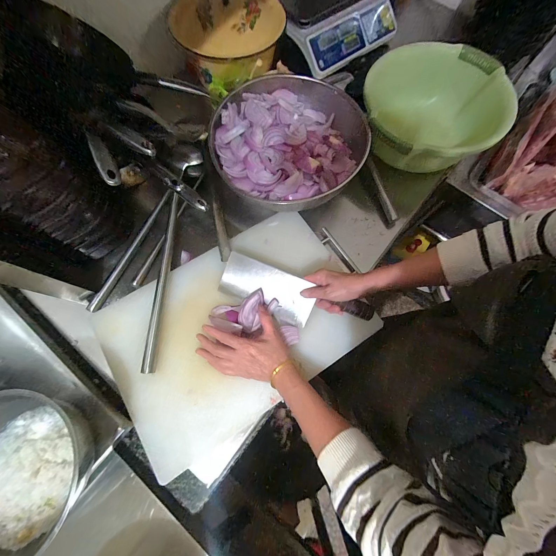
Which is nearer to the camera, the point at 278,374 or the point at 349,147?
the point at 278,374

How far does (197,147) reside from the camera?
1.804 ft

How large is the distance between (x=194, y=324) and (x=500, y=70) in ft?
2.887

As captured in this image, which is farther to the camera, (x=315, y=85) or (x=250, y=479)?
(x=250, y=479)

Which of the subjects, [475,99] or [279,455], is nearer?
[475,99]

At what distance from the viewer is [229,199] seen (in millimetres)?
597

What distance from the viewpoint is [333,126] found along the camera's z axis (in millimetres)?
606

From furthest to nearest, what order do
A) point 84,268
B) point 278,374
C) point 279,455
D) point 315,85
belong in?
point 279,455, point 315,85, point 84,268, point 278,374

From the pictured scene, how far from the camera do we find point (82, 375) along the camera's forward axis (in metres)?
0.434

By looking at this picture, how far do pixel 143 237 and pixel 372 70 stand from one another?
0.691 meters

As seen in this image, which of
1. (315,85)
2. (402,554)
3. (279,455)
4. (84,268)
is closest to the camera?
(402,554)

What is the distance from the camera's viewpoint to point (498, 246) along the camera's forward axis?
33.2 cm

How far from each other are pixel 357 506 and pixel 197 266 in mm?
439

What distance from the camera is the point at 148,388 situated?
42.6cm

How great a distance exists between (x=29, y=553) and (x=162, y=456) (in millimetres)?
166

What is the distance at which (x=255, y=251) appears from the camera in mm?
534

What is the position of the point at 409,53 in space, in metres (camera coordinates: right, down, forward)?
(0.315, -0.537, 0.582)

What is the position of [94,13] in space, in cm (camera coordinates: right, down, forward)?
(-38.4, -55.4, 51.0)

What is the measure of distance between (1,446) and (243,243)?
499 millimetres

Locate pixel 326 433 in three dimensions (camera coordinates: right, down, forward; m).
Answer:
(0.066, 0.212, 0.333)

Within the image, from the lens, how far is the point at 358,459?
0.955 ft

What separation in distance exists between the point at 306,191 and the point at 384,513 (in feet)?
1.583

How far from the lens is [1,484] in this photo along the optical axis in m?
0.340
